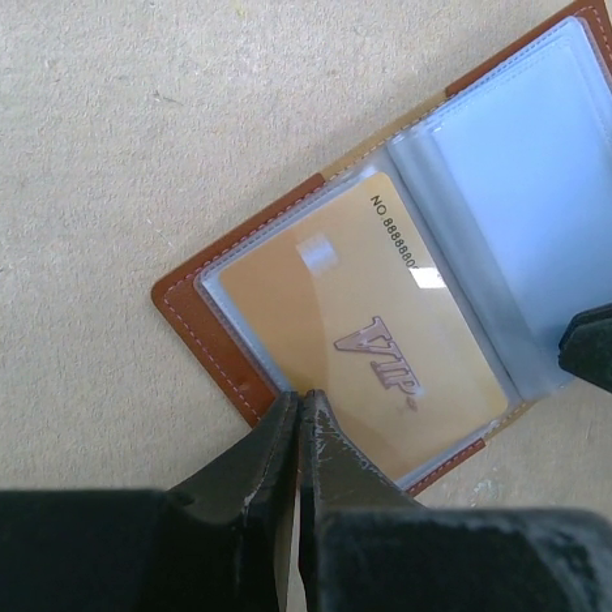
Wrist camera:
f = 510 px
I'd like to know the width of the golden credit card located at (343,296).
54 millimetres

